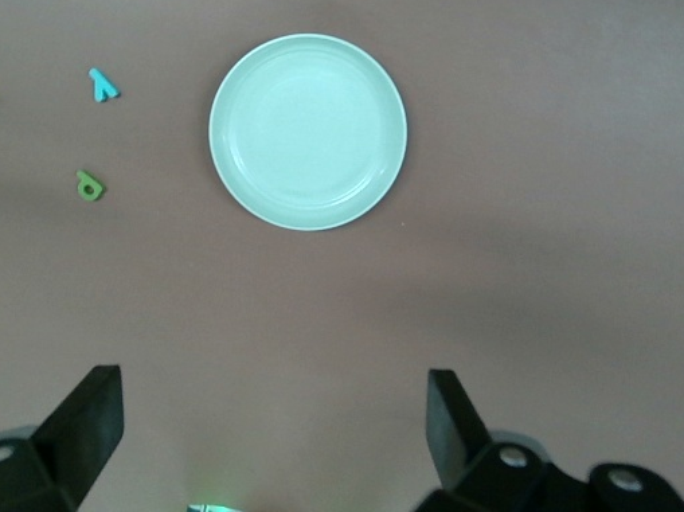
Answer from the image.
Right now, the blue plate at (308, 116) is 398 millimetres from the gripper tips.
